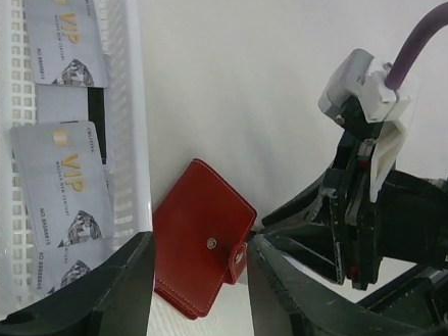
Prompt: Which side of the grey card at (x=60, y=14) would you tap to send it toward the middle of the picture, right or left?
Response: Left.

Prompt: If the grey card at (x=60, y=14) switched sides relative to the gripper, would it end up on the camera's right?
Response: Yes.

Prompt: Turn this picture through a half turn: is the pale VIP card at (x=58, y=154) then on the right or left of it?
Response: Right.

